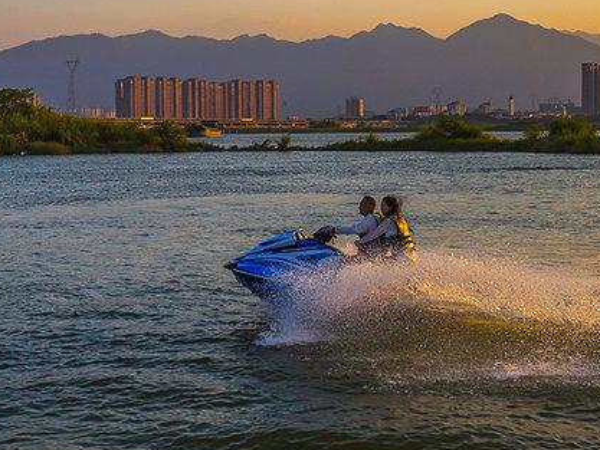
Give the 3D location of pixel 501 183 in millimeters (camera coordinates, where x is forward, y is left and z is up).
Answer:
(53674, -11208, 2325)

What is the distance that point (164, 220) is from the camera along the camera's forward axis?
34601 mm

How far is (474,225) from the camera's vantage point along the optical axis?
106ft

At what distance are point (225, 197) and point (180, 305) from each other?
28.2 m

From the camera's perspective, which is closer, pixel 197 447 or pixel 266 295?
pixel 197 447

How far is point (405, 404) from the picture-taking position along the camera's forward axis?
11.3 meters

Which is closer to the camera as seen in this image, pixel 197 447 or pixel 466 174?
pixel 197 447

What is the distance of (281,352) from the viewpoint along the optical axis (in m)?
14.1

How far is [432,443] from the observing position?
32.8 feet

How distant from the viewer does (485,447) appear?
32.2ft

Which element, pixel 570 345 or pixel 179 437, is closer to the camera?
pixel 179 437

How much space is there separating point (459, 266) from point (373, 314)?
2648 mm

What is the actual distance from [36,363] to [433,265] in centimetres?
741

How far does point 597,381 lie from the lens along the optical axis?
39.7ft

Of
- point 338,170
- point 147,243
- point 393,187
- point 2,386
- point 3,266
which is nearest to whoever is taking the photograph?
point 2,386

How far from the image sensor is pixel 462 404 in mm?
11218

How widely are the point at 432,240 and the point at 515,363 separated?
50.5 ft

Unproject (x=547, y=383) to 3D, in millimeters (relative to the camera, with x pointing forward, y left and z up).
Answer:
(12083, -3085, -1973)

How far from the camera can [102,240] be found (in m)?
28.4

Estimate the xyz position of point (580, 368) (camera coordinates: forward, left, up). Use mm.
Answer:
(12737, -3687, -1891)

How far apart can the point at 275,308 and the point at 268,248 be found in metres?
1.07

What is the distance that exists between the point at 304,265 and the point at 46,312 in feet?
16.0

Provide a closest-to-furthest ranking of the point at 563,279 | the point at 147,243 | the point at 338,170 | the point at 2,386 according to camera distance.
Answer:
the point at 2,386, the point at 563,279, the point at 147,243, the point at 338,170
